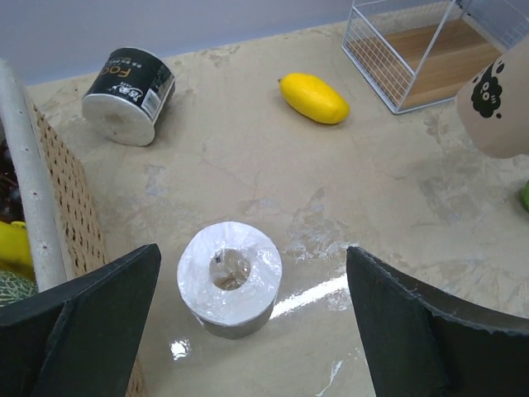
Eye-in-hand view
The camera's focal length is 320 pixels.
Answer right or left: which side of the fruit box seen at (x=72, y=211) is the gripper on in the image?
right
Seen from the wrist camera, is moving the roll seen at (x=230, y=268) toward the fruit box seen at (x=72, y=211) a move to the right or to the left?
left
